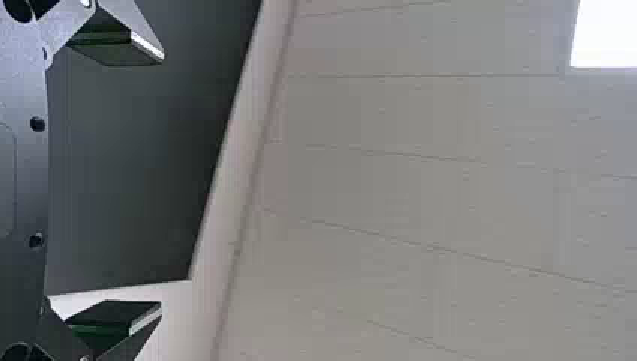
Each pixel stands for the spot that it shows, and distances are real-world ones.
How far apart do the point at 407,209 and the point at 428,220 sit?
78mm

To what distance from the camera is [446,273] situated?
1.030 meters

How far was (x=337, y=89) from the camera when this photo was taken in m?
1.320

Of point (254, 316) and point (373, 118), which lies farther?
point (254, 316)

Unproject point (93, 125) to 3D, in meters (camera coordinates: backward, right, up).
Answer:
(-0.815, -0.574, 0.147)

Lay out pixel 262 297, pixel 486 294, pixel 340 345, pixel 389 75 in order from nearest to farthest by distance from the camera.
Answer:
pixel 486 294 < pixel 340 345 < pixel 389 75 < pixel 262 297

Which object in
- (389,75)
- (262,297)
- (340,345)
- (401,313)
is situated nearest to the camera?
(401,313)

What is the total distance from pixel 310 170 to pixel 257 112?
1.125 ft

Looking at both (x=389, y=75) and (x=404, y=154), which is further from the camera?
(x=389, y=75)

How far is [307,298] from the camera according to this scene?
122.4 centimetres

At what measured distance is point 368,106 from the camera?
4.088ft

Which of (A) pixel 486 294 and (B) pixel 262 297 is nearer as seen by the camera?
(A) pixel 486 294

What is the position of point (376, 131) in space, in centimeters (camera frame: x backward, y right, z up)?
(-121.6, 21.1, 19.5)

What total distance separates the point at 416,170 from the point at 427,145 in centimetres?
9.6

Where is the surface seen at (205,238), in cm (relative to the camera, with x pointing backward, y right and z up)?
(-122.3, -43.4, -20.7)

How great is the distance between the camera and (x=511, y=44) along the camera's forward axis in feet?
3.474

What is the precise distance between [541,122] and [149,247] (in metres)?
1.271

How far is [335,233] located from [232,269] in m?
0.494

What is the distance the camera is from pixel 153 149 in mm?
967

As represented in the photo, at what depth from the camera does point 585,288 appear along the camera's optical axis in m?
0.874

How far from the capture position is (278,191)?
1.359 m

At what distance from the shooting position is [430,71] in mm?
1162

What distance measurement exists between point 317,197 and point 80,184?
757 millimetres
